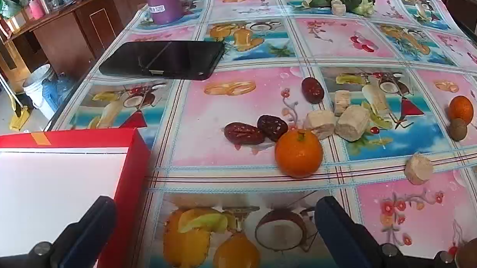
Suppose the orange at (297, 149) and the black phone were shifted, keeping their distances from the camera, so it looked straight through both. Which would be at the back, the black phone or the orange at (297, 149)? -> The black phone.
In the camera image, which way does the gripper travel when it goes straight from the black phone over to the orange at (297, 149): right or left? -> Right.
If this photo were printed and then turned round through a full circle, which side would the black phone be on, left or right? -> Left.
